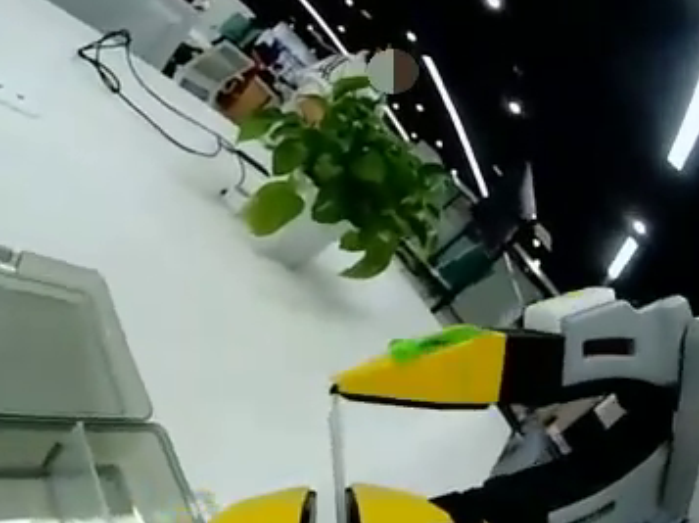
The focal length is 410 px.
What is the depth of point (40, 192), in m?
0.287
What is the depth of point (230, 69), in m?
2.472
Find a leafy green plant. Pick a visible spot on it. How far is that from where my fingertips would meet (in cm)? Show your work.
Where the fingertips would meet: at (338, 500), depth: about 11.6 cm
Leafy green plant: at (363, 179), depth: about 56.8 cm
Forward = object depth - fingertip depth = 56.8 - 11.6 = 45.2 cm
Right of the fingertips: about 4.8 cm
Down from the fingertips: about -24.0 cm
Distance = sqrt(forward^2 + right^2 + down^2) = sqrt(45.2^2 + 4.8^2 + (-24.0)^2) = 51.4 cm
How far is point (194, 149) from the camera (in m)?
0.698
